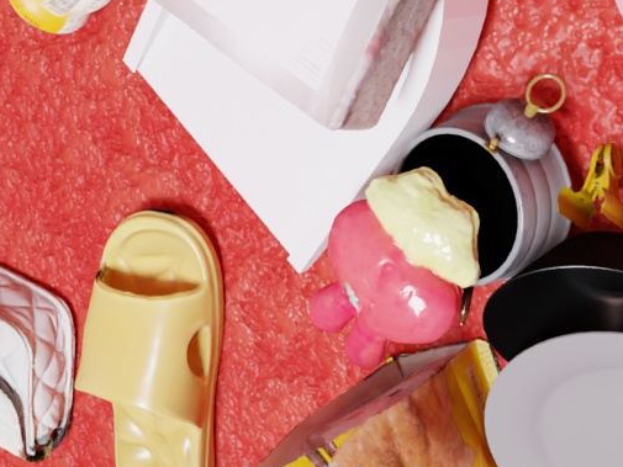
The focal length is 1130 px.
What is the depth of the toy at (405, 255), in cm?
63.5
